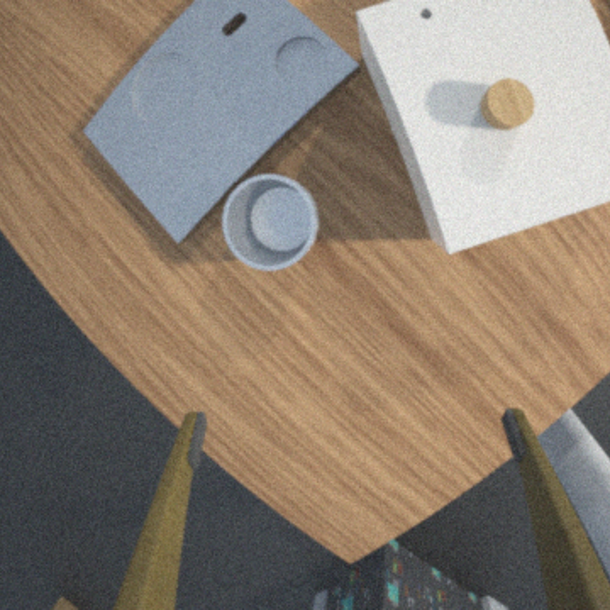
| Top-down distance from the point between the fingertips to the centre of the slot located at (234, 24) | 205 mm |
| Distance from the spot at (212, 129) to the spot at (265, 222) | 72 mm |
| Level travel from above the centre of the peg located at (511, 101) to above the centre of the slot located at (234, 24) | 172 mm |
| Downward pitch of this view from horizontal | 72 deg |
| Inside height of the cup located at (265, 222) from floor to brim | 35 mm |
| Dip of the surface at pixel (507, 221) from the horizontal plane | 0 deg |
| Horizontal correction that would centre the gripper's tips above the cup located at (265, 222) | 77 mm |
